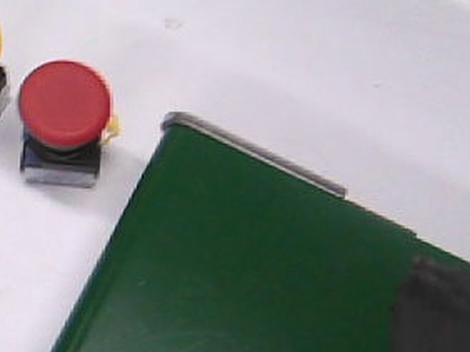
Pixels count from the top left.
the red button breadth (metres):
0.037
